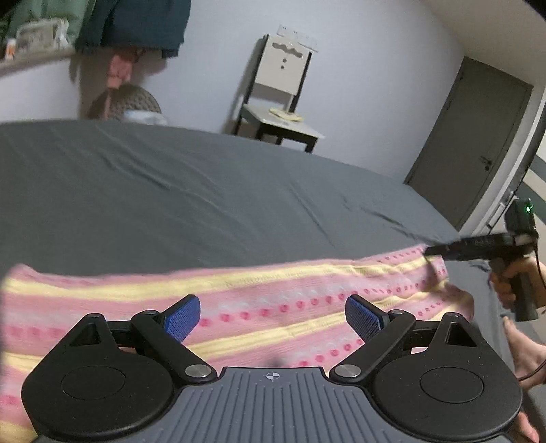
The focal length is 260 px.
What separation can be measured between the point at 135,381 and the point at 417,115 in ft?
9.152

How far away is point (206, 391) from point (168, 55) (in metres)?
1.568

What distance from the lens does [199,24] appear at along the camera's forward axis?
3.618 feet

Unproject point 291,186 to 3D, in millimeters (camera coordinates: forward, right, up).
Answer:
(449, 38, 88)

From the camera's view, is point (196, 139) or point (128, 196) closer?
point (128, 196)

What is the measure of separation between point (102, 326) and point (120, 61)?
1.371m

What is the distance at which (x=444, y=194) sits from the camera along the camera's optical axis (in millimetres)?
2136

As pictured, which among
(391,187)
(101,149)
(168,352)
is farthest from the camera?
(391,187)

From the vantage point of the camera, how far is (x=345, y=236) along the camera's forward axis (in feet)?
1.235

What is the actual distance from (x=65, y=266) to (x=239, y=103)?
1668mm

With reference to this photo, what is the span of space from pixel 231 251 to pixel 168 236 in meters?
0.071

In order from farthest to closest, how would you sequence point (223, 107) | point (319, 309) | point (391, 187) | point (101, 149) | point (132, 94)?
point (223, 107), point (132, 94), point (391, 187), point (101, 149), point (319, 309)

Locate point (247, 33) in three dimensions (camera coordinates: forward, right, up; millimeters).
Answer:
(1240, -143, 1285)

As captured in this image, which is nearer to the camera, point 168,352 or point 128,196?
point 168,352

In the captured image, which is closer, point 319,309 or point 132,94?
point 319,309

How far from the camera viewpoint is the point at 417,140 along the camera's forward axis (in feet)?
7.339

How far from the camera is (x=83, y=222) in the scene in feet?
0.747

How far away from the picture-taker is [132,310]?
0.177 metres

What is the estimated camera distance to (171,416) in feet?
0.145

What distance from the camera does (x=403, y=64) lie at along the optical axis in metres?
1.641

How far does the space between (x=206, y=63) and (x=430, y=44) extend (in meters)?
2.088

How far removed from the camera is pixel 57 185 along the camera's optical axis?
253mm

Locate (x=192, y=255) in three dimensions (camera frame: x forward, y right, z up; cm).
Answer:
(25.3, -7.9, -2.0)
